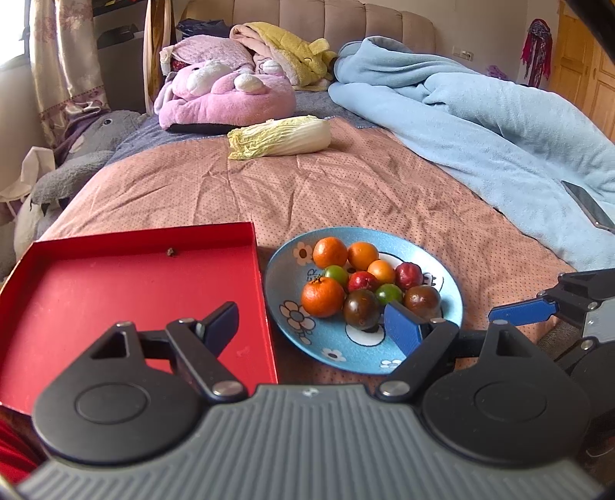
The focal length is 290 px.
(1) Which direction, right or left, would a robot push the grey plush @ (x=77, y=169) to get it to the blue patterned plate @ (x=334, y=345)?
(A) right
(B) left
Solution: (A)
(2) which way does the grey plush @ (x=77, y=169) need to move to get to the pink plush @ (x=227, y=96)? left or right?
(A) right
(B) left
Solution: (A)
(3) Imagine someone sliding the napa cabbage over to the grey plush @ (x=77, y=169). Right or left, in the image?
(A) right
(B) left
Solution: (B)
(4) The empty red tray @ (x=115, y=284) is where the pink plush @ (x=227, y=96) has to end up. Which way does it move, left or right?
(A) left
(B) right
Solution: (A)
